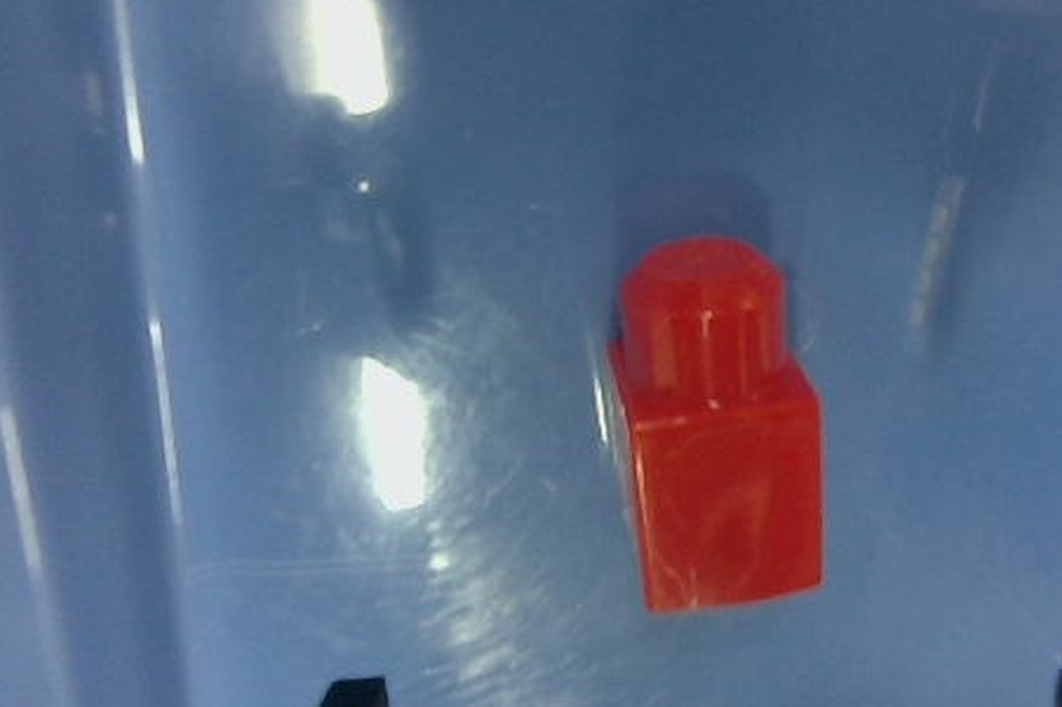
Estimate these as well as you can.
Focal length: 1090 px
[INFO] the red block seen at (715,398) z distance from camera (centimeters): 17
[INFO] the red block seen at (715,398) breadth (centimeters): 3
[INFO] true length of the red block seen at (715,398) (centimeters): 6
